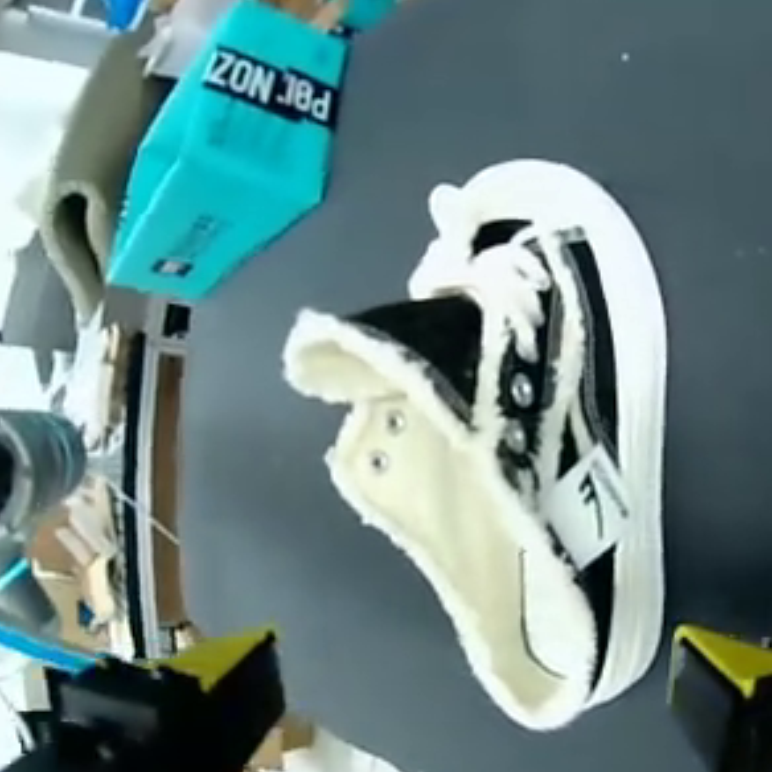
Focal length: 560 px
Question: Measuring how far the shoebox near (236, 146) is from the shoe near (527, 466), with the tape's end hooked on the shoe near (527, 466), which way does the tape run across the photo: left or right?
Answer: left

Question: Trimming the image from the bottom edge upward, which of the shoebox near (236, 146) or the shoe near (527, 466) stays visible longer?
Answer: the shoebox

Question: Which side of the shoe near (527, 466), right or left as the camera sees it, would you poke so that it slides closer to the shoebox near (236, 146)?
Answer: right

Question: Sorting by position in the frame with the highest in the image listed first, which of the shoebox near (236, 146) or the shoe near (527, 466) comes first?
Answer: the shoebox

Question: To make the shoe near (527, 466) as far from the camera as the shoebox near (236, 146), which way would the shoe near (527, 466) need to move, away from the camera or toward the camera?
Answer: away from the camera

